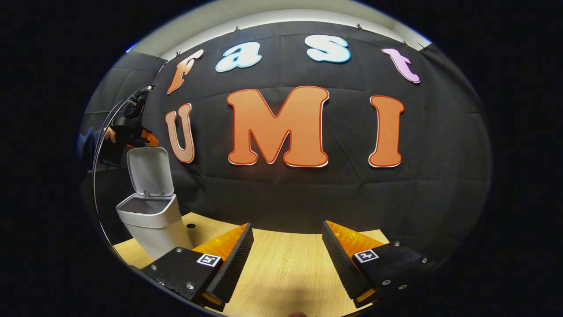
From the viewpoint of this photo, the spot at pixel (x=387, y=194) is 0.424 metres away.
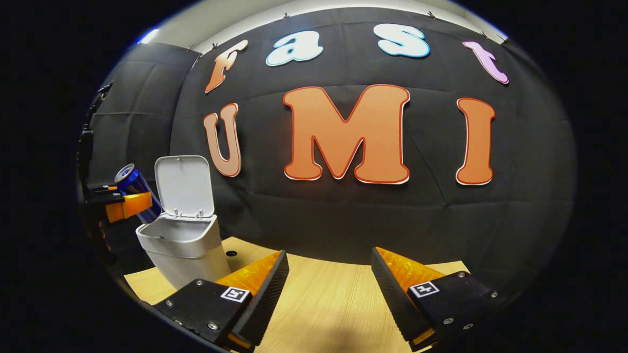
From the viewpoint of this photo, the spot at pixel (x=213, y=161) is 0.608 metres away.
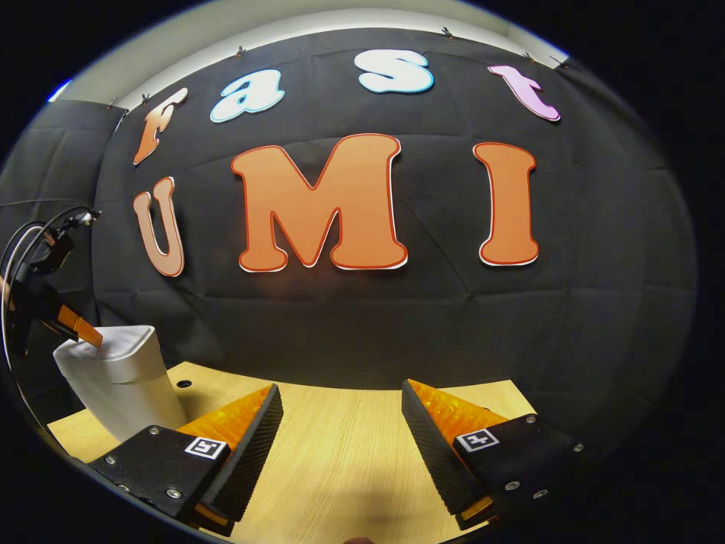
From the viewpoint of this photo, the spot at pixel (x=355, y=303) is 0.481 metres away.
